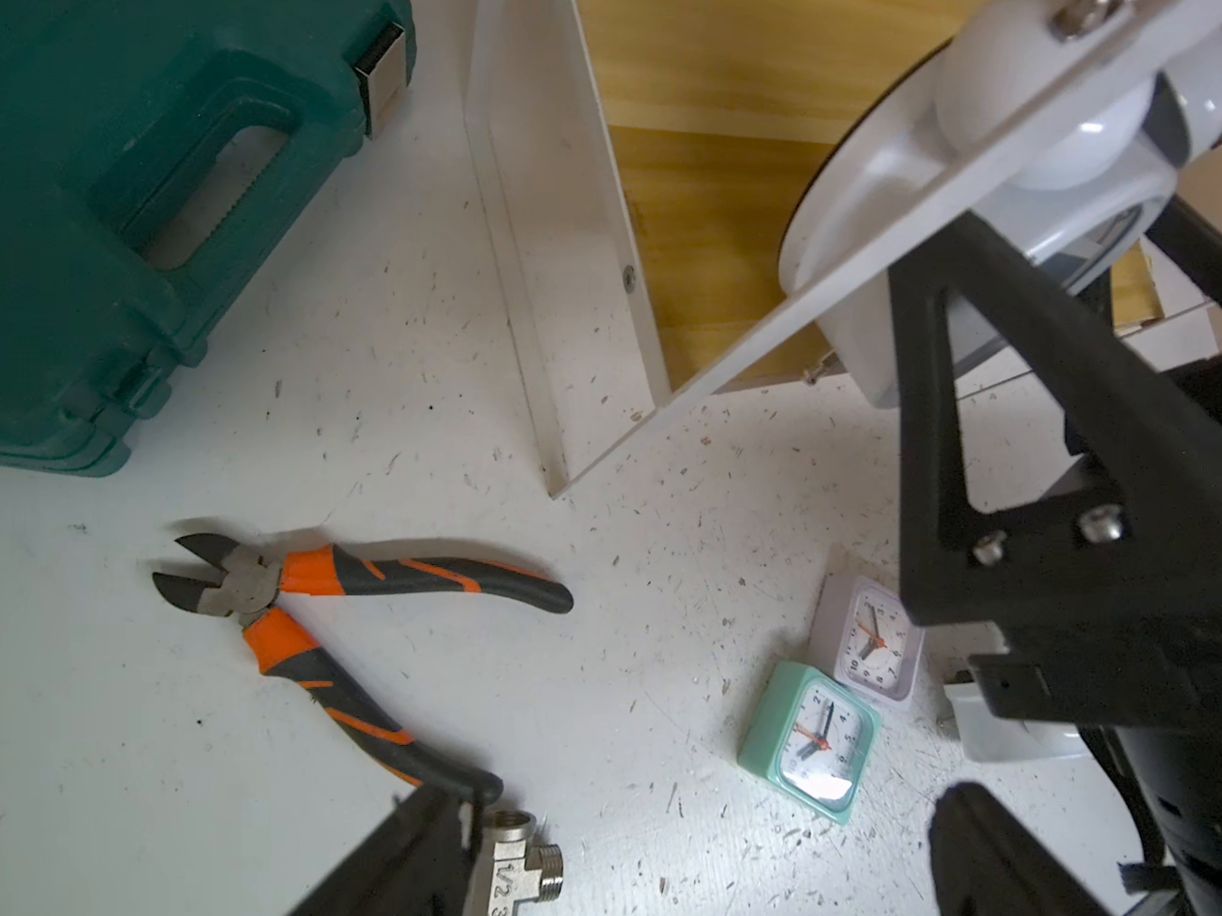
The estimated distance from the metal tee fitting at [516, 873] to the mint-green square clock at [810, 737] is 6.0 inches.
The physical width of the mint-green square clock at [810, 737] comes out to 2.5 inches.
